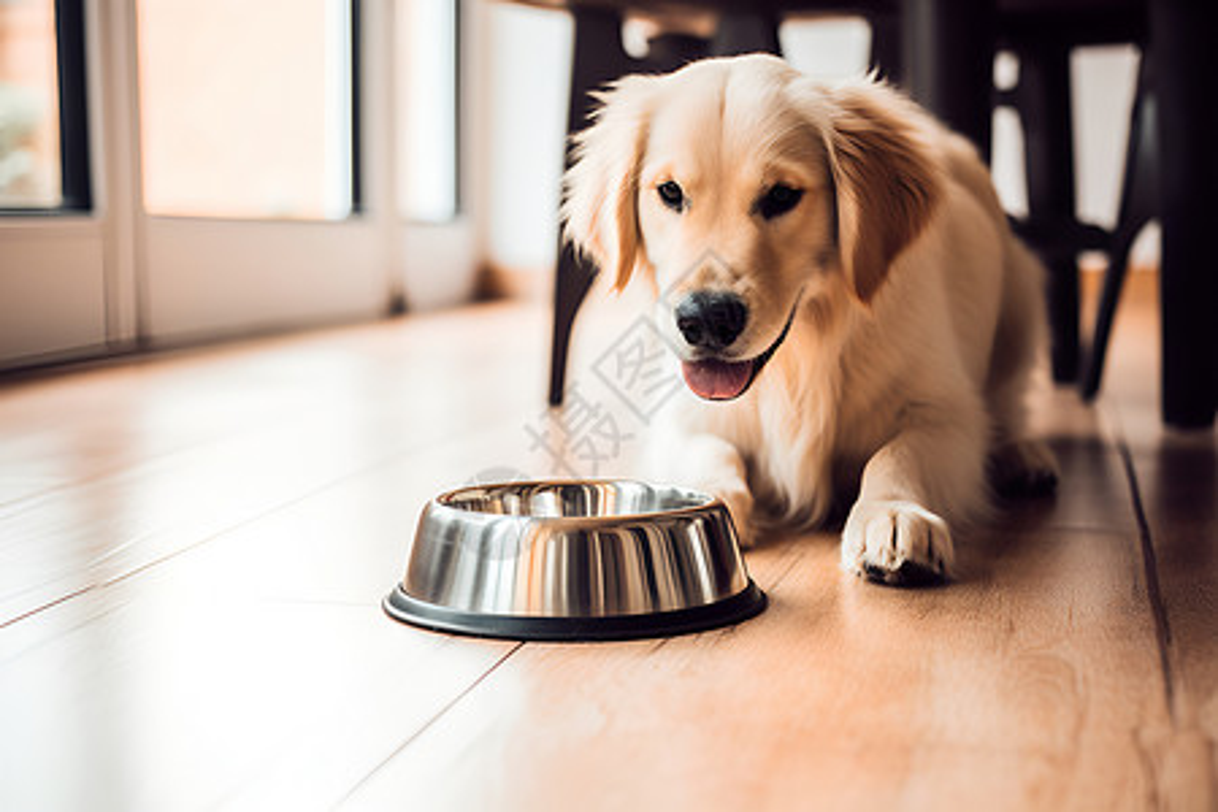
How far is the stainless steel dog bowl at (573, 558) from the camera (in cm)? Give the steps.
Edge pixels: (383, 598), (765, 596)
Real span ≈ 33.2 cm
Span in pixels = √((765 − 383)² + (598 − 596)²) = 382 px
Focal length ≈ 1380 px
Depth = focal length × real span ÷ span in pixels = 1380 × 33.2 ÷ 382 = 119.9 cm
